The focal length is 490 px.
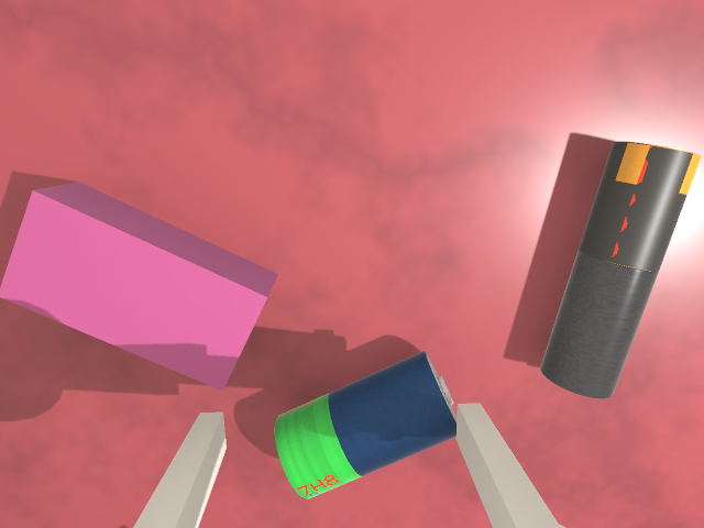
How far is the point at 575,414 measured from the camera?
0.163 m

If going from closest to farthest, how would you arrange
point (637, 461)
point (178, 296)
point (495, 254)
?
point (178, 296)
point (495, 254)
point (637, 461)

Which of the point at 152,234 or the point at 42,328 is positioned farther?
the point at 42,328

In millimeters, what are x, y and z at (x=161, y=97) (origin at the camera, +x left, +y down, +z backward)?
(53, -46, -134)

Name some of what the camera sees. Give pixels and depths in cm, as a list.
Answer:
- battery (617, 265): 12.9 cm
- block (135, 282): 12.6 cm

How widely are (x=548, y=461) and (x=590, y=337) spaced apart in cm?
5.8

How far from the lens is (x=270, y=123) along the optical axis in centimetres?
13.7

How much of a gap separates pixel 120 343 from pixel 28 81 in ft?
0.248

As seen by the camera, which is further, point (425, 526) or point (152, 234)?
point (425, 526)

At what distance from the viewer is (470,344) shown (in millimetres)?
155

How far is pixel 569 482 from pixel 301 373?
0.102 m

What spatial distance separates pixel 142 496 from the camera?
0.551 ft

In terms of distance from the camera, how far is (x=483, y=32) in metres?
0.131

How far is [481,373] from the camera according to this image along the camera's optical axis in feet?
0.519

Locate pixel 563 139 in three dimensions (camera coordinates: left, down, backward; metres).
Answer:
(-0.061, -0.036, -0.139)

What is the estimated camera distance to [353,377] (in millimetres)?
158

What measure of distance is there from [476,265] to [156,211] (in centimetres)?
9.7

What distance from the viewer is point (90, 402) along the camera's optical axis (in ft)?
0.519
